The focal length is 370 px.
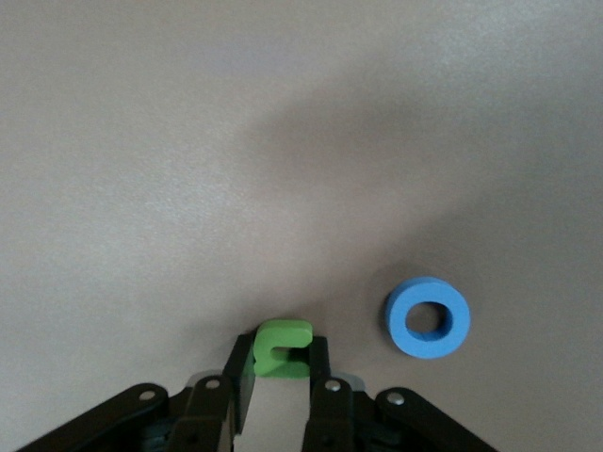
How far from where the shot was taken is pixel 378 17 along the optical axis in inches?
5.24

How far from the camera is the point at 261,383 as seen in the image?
0.16 meters

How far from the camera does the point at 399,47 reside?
5.30 inches

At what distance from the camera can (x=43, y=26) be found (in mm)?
137

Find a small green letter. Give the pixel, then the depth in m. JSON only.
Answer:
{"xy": [281, 347], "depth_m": 0.155}

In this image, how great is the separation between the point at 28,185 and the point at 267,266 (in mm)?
103

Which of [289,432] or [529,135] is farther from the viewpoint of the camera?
[289,432]

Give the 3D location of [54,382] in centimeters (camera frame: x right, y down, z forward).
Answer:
(-11.3, 6.9, 16.3)

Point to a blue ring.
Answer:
(428, 315)

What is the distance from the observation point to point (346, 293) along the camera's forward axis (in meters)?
0.15

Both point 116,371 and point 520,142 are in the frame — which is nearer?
point 520,142

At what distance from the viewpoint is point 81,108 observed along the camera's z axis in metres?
0.14

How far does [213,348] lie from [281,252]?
0.05 metres

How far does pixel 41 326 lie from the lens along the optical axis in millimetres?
158

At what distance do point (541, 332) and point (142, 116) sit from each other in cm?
18.5

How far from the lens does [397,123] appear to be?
139mm

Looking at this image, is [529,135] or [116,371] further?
[116,371]

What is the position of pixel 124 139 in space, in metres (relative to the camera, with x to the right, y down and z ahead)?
(-0.071, -0.036, 0.143)

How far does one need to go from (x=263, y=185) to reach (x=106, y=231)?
0.223 ft
